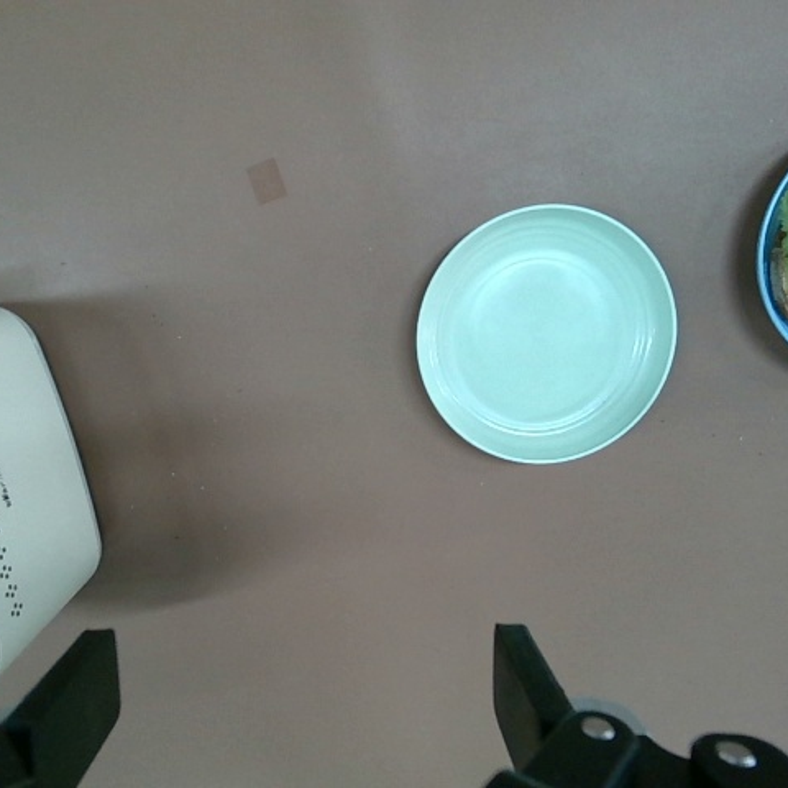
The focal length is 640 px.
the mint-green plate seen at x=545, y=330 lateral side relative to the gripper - right
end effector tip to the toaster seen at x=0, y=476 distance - 32.9 centimetres
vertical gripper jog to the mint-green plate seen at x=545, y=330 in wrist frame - up: 8.8 centimetres
